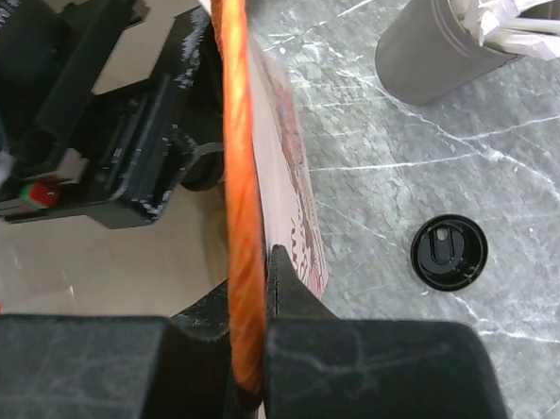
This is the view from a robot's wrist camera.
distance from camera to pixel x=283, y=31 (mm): 421
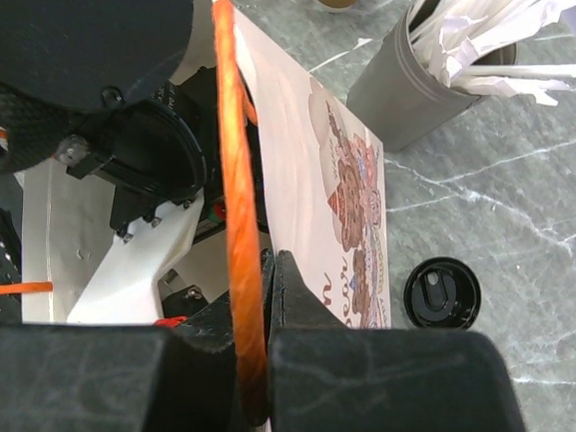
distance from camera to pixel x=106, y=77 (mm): 85
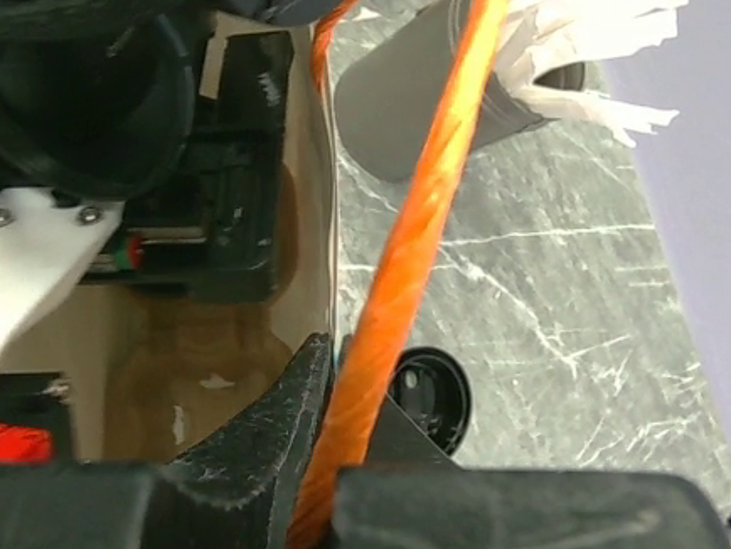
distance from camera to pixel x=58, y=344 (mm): 311
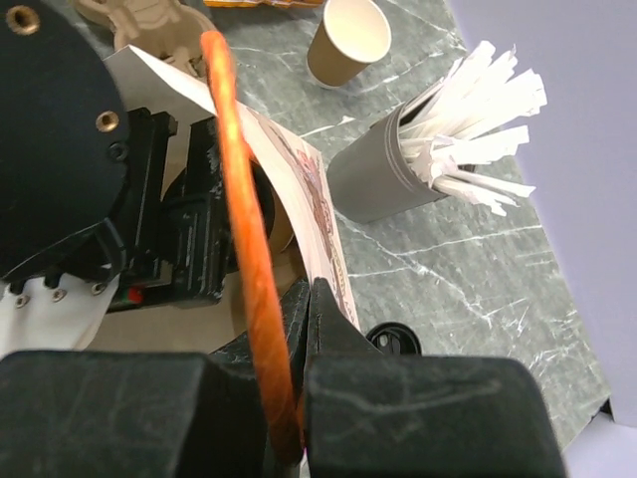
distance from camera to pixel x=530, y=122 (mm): 633
